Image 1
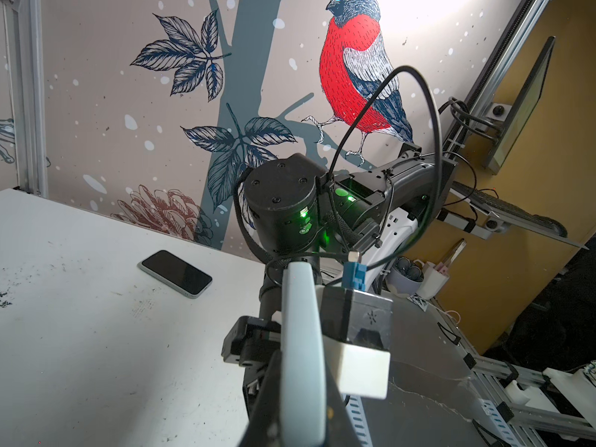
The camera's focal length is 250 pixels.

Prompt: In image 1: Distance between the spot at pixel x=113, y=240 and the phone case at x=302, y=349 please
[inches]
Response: 27 inches.

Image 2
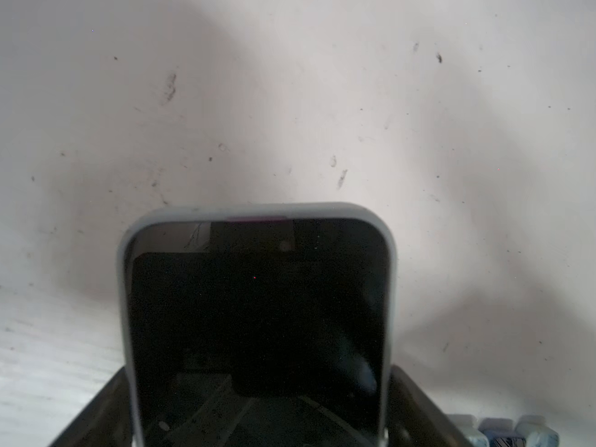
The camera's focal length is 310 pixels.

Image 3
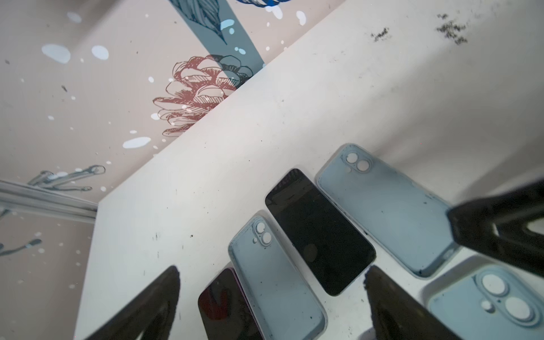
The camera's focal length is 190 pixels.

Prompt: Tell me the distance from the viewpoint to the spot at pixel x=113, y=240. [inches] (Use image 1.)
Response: 23 inches.

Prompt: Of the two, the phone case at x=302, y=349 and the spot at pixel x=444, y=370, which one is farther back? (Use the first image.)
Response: The spot at pixel x=444, y=370.

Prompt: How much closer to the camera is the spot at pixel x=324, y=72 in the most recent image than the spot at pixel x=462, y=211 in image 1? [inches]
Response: 16 inches.

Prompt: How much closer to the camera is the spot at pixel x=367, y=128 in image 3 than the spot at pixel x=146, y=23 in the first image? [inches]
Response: 10 inches.

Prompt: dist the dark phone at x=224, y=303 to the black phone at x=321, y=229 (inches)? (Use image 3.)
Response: 6 inches.

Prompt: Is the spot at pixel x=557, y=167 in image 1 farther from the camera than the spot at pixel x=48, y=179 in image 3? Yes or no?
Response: Yes.

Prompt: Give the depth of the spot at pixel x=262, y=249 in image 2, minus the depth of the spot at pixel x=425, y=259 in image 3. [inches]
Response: -4 inches.

